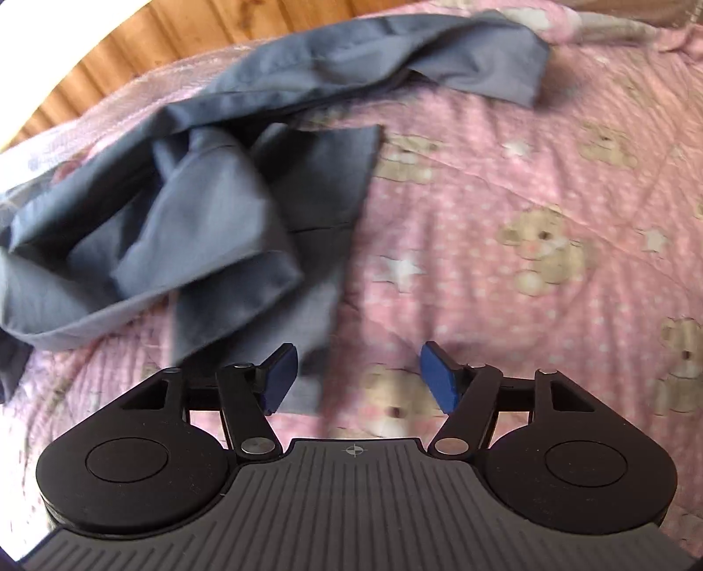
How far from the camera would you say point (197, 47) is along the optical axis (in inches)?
14.24

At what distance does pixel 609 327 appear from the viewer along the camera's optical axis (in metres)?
0.139

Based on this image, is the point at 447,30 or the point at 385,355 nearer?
the point at 385,355

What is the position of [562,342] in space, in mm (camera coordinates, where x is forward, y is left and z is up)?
(144, -104, -28)

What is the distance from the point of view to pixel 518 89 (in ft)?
0.707

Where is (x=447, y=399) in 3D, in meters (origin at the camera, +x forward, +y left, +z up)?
(0.098, -0.028, -0.036)

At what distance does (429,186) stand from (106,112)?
1.769ft

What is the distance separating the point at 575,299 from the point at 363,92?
0.767 ft

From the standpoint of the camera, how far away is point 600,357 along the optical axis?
13.4 cm

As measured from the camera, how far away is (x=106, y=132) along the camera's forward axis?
1.353 ft

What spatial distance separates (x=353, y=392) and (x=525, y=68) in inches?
11.14

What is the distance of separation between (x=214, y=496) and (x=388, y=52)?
31.4 cm

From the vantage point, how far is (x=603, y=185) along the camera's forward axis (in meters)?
0.177

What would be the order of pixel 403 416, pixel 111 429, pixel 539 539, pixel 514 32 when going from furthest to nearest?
pixel 514 32
pixel 403 416
pixel 111 429
pixel 539 539

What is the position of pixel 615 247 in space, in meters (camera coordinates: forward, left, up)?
(0.157, -0.159, 0.025)

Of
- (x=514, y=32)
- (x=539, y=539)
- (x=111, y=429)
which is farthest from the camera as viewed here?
(x=514, y=32)

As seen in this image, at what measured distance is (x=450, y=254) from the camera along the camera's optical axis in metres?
0.185

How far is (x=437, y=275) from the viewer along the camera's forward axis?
0.594 feet

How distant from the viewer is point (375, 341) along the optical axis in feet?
0.551

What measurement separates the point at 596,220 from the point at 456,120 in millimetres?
139

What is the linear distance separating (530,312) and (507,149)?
0.131 m

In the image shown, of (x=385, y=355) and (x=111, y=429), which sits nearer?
(x=111, y=429)

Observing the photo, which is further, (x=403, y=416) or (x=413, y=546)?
(x=403, y=416)
